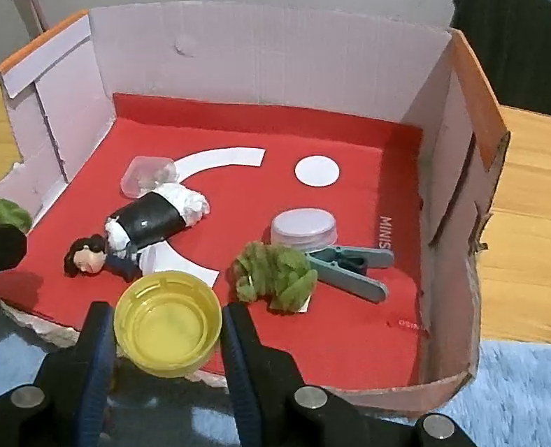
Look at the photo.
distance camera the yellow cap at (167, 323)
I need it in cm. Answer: 11.5 cm
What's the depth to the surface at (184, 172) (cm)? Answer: 30.8 cm
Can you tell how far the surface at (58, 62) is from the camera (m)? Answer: 0.262 m
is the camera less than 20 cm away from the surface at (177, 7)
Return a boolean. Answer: False
